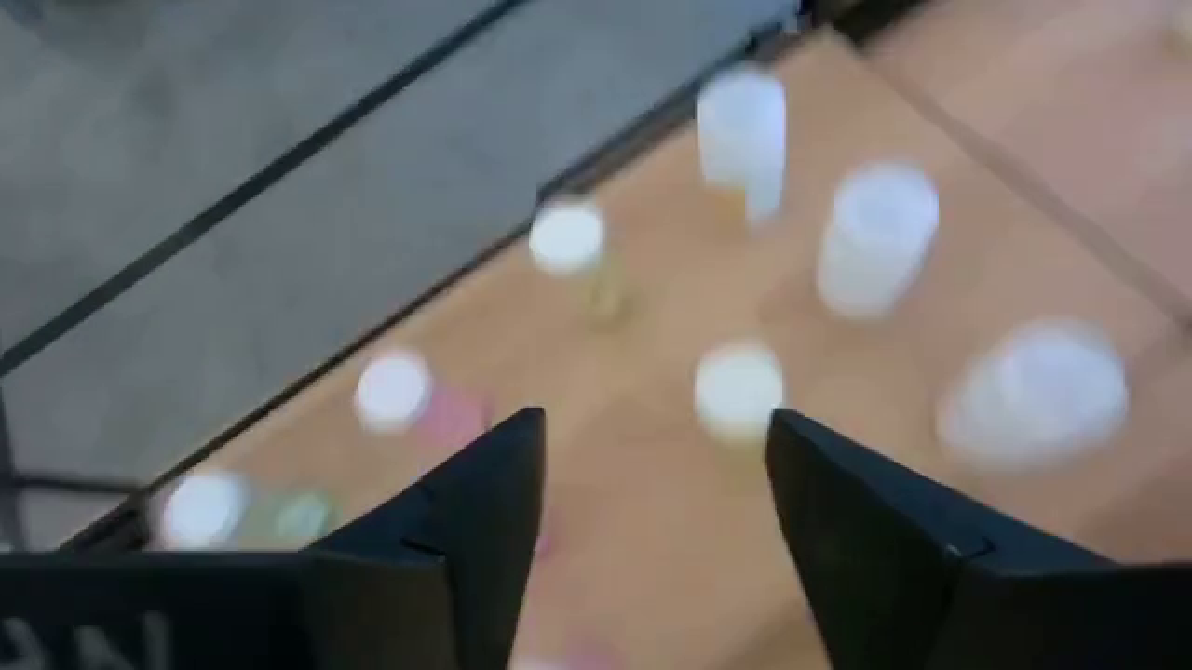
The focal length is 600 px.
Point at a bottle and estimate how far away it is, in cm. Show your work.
Position in the image: (880, 233)
Endpoints: (828, 226), (924, 255)
Size in pixels = √((924 − 828)² + (255 − 226)²) = 100 px
Actual size ≈ 3.2 cm
Distance from the camera = focal length × actual size / size in pixels = 600 × 3.2 / 100 = 19.2 cm
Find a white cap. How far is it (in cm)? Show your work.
Position in the image: (395, 384)
Endpoints: (392, 352), (392, 430)
Size in pixels = 430 − 352 = 78 px
Actual size ≈ 2.7 cm
Distance from the camera = focal length × actual size / size in pixels = 600 × 2.7 / 78 = 20.8 cm
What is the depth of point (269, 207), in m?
1.588
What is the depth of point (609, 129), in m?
1.413
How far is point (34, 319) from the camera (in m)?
1.651
